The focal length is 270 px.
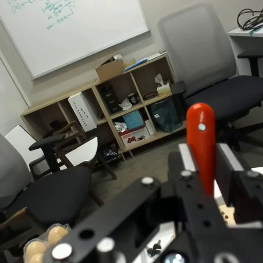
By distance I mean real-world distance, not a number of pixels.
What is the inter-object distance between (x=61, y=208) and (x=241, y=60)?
228.7cm

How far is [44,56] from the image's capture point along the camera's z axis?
2900 millimetres

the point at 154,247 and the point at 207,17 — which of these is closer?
the point at 154,247

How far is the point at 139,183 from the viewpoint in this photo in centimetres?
11.9

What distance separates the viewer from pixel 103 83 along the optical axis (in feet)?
9.265

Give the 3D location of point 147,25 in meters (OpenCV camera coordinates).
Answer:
(0.164, -1.100, 2.784)

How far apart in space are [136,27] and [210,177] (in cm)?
286.2

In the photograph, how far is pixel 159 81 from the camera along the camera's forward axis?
2762 millimetres

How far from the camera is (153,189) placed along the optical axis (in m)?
0.114

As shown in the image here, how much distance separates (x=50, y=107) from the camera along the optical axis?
9.741 feet

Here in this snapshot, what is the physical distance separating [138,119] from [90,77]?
70.6 cm

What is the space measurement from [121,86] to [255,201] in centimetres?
284.7

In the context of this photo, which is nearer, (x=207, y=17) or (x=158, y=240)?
(x=158, y=240)

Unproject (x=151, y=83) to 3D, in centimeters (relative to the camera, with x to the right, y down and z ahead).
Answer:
(21.9, -51.0, 285.8)

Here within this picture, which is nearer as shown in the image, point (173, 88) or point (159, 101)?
point (173, 88)

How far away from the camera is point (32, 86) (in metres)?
3.008

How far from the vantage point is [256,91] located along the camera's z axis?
1.814 meters
